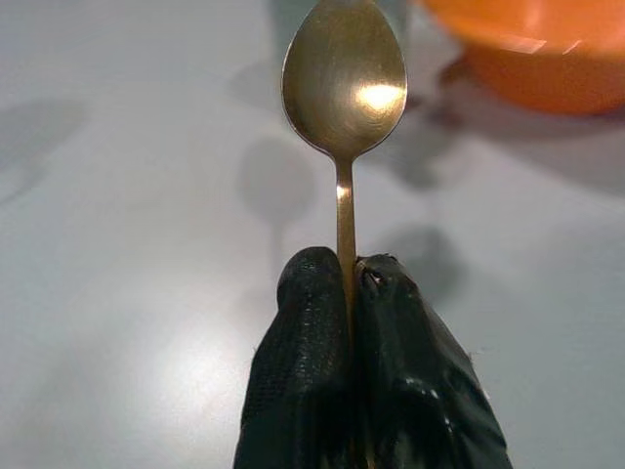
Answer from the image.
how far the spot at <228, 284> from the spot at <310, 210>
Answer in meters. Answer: Somewhere around 0.053 m.
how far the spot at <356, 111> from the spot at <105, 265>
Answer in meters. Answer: Somewhere around 0.132 m.
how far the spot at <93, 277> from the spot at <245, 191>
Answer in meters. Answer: Somewhere around 0.080 m.
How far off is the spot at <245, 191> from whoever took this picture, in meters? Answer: 0.202 m or so.
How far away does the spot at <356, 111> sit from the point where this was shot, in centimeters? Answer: About 11.9 cm.
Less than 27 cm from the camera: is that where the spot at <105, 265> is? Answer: Yes
